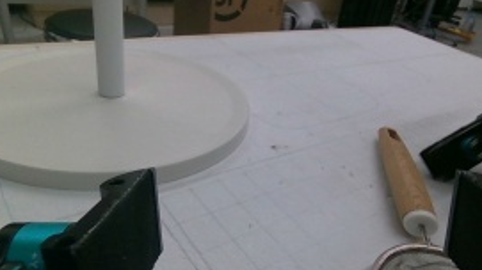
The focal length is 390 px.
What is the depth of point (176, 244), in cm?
19.5
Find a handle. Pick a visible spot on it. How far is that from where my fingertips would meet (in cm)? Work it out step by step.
Where the fingertips would meet: pixel (299, 199), depth: about 11.4 cm
Handle: pixel (411, 199), depth: about 22.6 cm
Ahead = object depth - fingertip depth = 22.6 - 11.4 = 11.2 cm
Right of the fingertips: about 7.5 cm
Down from the fingertips: about 0.8 cm
Total distance = sqrt(ahead^2 + right^2 + down^2) = sqrt(11.2^2 + 7.5^2 + 0.8^2) = 13.5 cm
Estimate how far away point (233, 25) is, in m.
1.808
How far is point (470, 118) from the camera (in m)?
0.401
